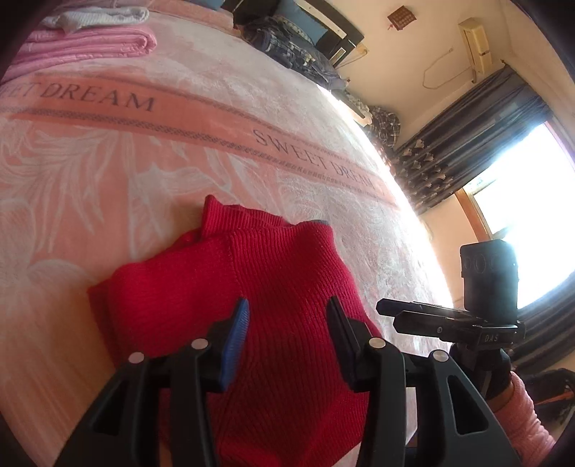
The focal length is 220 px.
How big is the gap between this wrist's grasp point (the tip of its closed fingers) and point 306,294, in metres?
0.05

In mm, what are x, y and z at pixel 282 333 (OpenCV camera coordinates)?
(-3, 60, 140)

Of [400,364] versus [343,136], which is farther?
[343,136]

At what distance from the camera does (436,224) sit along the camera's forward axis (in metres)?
2.09

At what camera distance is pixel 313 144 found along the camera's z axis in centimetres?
47.5

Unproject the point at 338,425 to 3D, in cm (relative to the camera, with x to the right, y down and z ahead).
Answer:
(4.6, 16.1, 14.3)

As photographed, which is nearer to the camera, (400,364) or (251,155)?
(400,364)

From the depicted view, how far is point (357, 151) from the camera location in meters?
0.69

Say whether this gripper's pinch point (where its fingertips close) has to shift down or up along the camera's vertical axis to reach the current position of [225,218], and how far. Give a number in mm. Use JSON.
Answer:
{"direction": "up", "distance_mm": 58}

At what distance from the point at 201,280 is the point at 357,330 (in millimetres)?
112

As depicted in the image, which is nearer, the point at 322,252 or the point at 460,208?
the point at 322,252

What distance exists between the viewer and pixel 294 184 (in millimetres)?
330

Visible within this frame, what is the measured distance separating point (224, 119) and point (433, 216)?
2.54 meters

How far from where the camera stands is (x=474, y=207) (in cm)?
175.3

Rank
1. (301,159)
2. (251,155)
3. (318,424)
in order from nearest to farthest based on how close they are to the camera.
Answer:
1. (318,424)
2. (251,155)
3. (301,159)

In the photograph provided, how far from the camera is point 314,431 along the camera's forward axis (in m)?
0.12

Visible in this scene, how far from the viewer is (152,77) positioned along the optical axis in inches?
9.32

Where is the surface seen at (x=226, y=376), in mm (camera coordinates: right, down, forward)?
(-22, 49, 68)

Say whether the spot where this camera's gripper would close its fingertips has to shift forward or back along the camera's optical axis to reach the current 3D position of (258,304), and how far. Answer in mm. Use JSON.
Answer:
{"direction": "forward", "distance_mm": 29}

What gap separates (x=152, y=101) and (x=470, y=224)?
268.9 cm

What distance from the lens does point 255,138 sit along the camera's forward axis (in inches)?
12.86

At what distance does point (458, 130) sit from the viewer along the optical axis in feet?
5.67

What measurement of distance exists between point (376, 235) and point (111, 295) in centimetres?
45.2

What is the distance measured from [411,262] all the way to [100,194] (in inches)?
25.34

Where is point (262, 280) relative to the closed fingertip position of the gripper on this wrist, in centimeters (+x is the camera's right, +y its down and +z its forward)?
(-2.0, -0.5, 4.8)

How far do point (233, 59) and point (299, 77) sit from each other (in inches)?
20.57

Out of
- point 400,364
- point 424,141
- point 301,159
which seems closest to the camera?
point 400,364
